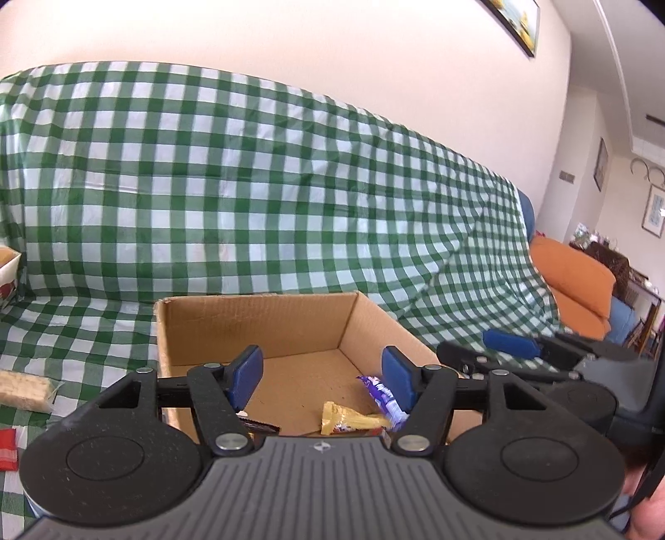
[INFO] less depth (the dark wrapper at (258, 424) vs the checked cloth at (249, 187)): The dark wrapper
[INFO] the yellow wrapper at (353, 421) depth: 32.8 centimeters
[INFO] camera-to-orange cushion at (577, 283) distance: 94.1 centimeters
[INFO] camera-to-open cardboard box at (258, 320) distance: 37.9 centimeters
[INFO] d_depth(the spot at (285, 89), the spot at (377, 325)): 13.1 centimeters
